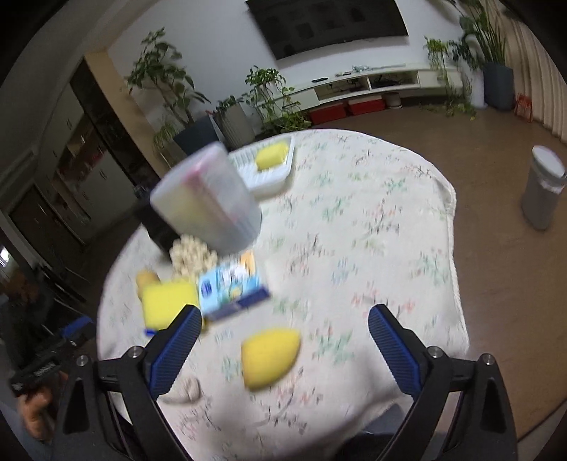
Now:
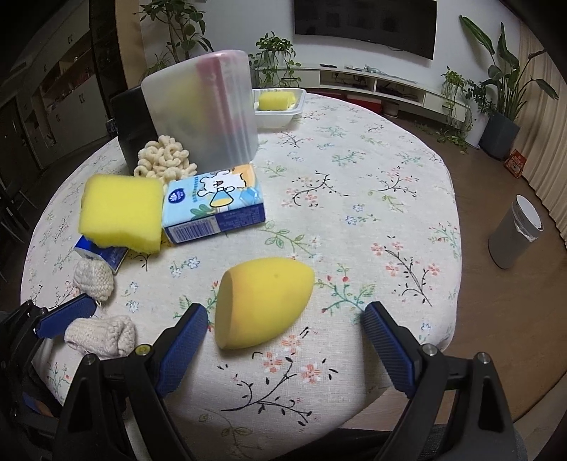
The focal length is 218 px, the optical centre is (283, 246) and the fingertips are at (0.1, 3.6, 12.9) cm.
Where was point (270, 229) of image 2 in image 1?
[276, 300]
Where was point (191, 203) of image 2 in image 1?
[216, 293]
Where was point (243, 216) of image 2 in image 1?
[253, 297]
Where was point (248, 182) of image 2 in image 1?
[250, 270]
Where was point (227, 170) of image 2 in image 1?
[236, 260]
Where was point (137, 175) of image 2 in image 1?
[175, 271]
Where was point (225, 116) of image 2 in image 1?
[222, 214]
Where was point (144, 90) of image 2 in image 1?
[154, 205]
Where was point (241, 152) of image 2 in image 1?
[246, 234]
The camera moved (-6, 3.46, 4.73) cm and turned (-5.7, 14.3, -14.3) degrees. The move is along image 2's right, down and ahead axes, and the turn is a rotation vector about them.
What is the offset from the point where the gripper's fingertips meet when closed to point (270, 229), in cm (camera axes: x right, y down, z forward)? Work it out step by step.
Same point in image 1: (276, 300)
Lens distortion: small
Corrected for the turn = (276, 300) rotated by (5.7, -14.3, 14.3) degrees = (210, 269)
Parallax in x = 210 - 270 = -60 px
Pixels from centre = 210 - 283 = -73 px
Depth = (focal length * move right - pixels from centre * move ahead) / parallax = (218 * (-6) - (-73) * 4.73) / (-60) = (-1308 - (-345.29)) / (-60) = -962.71 / (-60) = 16.0 cm
Right of the camera = (x - centre x) * depth / focal length = (270 - 283) * 16.0 / 218 = -1.0 cm
Down from the camera = (y - centre y) * depth / focal length = (229 - 246) * 16.0 / 218 = -1.2 cm
From the fingertips = (right, down, depth) - fingertips = (-1.0, -1.2, 16.0) - (0.1, 3.6, 12.9) = (-1.1, -4.8, 3.1) cm
Between the fingers? no
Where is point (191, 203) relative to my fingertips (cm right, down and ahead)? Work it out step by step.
Same point in image 1: (216, 293)
Lens distortion: small
Corrected for the turn = (216, 293) rotated by (5.7, -14.3, 14.3) degrees = (144, 248)
Parallax in x = 144 - 191 = -47 px
Pixels from centre = 144 - 283 = -139 px
Depth = (focal length * move right - pixels from centre * move ahead) / parallax = (218 * (-6) - (-139) * 4.73) / (-47) = (-1308 - (-657.47)) / (-47) = -650.53 / (-47) = 13.8 cm
Right of the camera ≈ -6.4 cm
Down from the camera ≈ -3.0 cm
From the fingertips = (right, down, depth) - fingertips = (-6.4, -3.0, 13.8) - (0.1, 3.6, 12.9) = (-6.5, -6.6, 0.9) cm
Between the fingers? no
